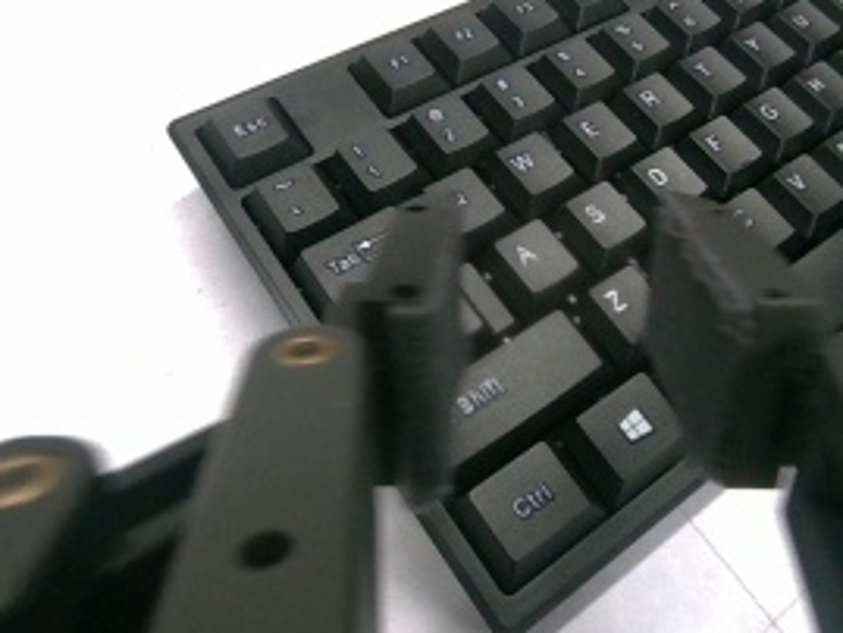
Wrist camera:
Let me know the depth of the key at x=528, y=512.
Depth: 116 millimetres.
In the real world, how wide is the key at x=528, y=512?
About 20 millimetres.
